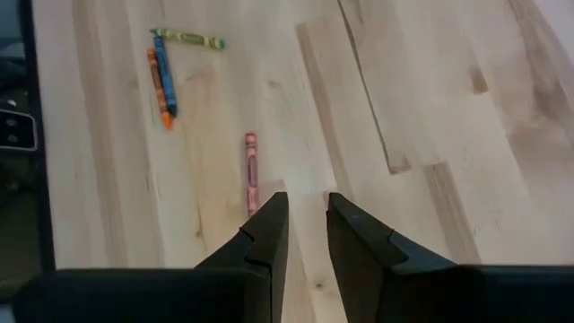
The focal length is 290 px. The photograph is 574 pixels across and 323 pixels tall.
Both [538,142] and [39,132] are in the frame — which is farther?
[39,132]

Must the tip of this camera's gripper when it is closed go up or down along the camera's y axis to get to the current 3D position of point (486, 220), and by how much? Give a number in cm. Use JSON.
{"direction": "down", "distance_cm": 2.6}

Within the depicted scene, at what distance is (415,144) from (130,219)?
280 mm

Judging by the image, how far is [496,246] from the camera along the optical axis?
8.24 inches

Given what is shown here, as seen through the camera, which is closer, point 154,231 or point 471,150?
point 471,150

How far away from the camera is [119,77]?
32.1 cm

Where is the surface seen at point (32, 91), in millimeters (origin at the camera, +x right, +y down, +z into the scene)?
(-309, -83, 354)

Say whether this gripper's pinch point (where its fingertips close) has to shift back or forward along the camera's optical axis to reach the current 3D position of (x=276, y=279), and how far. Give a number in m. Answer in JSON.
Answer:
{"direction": "back", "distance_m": 0.040}

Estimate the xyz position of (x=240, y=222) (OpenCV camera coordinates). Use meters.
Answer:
(-0.040, 0.056, 0.265)

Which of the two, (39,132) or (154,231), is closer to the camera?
(154,231)

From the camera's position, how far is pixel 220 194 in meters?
0.274

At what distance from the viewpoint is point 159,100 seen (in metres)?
0.296

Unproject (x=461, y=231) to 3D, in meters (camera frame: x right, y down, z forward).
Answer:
(0.132, 0.054, 0.216)

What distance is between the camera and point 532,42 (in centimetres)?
21.7

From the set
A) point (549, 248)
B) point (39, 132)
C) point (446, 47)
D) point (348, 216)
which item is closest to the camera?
point (348, 216)

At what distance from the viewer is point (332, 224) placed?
0.317ft

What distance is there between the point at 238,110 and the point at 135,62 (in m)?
0.139

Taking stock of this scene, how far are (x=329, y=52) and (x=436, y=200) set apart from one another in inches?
5.99

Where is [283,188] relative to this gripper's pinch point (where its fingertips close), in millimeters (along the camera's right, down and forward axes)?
(-12, 7, 148)

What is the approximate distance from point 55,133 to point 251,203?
261 millimetres

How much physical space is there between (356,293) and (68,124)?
38.0 cm

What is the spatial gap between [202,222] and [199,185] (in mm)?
36

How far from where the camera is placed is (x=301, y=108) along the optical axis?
261mm

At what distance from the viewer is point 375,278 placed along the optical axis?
0.217ft

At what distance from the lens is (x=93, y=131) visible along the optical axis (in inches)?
12.72

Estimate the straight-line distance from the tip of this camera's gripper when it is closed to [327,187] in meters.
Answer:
0.140

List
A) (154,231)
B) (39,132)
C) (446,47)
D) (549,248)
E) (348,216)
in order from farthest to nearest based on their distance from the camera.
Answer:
(39,132) → (154,231) → (446,47) → (549,248) → (348,216)
